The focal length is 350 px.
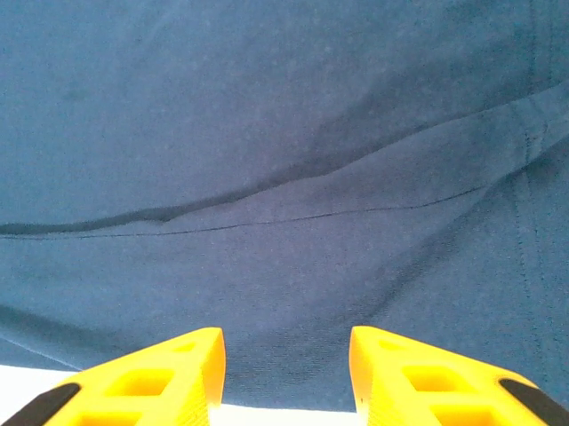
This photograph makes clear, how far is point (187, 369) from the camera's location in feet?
0.224

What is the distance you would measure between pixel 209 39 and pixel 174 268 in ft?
0.429

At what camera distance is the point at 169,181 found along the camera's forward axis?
20.2 centimetres

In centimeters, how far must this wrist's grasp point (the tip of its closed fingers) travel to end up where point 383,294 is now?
9.1

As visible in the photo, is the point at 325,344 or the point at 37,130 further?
the point at 37,130

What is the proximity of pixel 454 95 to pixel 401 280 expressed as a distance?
0.293 feet

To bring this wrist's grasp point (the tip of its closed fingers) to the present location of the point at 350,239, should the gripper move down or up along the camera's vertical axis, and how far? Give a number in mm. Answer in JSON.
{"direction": "up", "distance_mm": 23}

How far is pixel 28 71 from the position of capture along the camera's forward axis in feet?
0.758

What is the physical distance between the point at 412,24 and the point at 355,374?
0.157 metres

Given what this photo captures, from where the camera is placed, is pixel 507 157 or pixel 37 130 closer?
pixel 507 157

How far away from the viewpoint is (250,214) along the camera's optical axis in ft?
0.615

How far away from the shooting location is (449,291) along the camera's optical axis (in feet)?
0.529

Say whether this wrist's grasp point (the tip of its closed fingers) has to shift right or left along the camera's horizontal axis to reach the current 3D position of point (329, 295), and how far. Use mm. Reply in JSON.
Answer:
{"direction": "right", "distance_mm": 23}

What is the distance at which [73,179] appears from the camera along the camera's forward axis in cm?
22.2

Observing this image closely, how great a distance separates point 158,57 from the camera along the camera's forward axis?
202mm

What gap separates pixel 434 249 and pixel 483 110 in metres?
0.067

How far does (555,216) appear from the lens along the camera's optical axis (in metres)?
0.149

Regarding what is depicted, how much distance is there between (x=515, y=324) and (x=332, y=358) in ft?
0.278

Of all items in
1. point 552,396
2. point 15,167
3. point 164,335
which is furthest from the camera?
point 15,167

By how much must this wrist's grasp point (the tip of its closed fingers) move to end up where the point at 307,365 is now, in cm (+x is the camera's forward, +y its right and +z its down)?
(8.8, 1.2, 4.3)

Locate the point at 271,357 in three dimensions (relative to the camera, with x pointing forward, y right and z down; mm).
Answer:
(186, -5, 76)

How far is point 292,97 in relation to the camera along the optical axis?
18.0 cm

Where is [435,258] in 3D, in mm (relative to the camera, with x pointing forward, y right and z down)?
(163, 72, 21)

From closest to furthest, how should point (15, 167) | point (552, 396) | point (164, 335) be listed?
point (552, 396), point (164, 335), point (15, 167)

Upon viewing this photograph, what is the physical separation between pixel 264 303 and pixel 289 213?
1.98 inches

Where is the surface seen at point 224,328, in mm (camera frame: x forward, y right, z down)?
(193, -31, 64)

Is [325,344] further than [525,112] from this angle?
Yes
